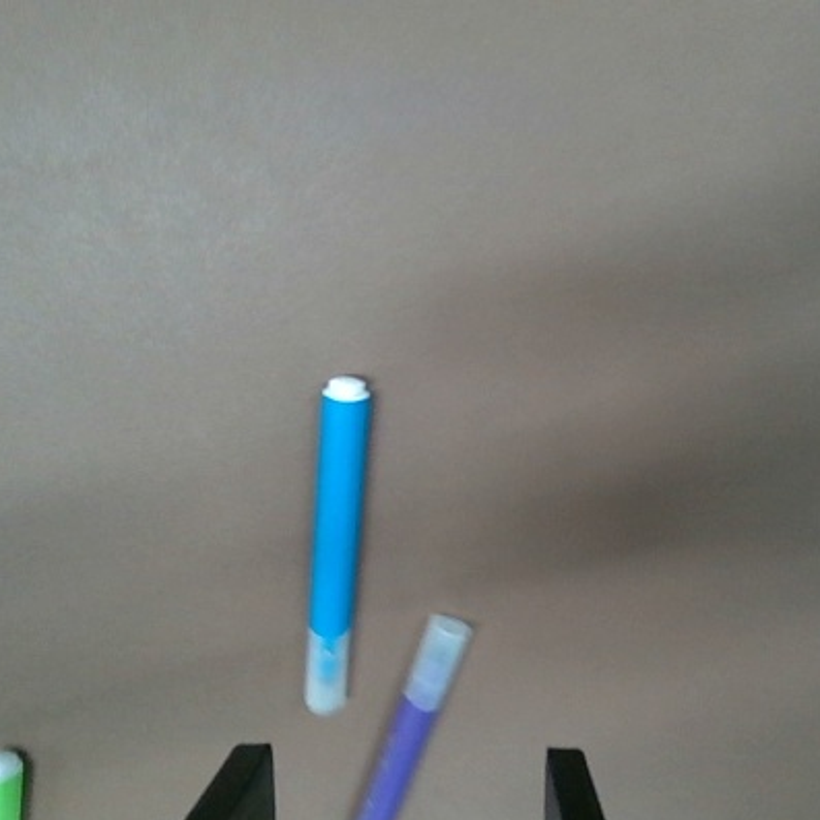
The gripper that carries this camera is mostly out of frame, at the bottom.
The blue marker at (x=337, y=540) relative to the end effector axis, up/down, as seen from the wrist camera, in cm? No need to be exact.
up 3 cm
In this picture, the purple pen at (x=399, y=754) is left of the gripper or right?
left
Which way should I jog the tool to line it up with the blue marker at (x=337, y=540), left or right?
left
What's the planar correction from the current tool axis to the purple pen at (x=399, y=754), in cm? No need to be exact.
left 2 cm; down 6 cm
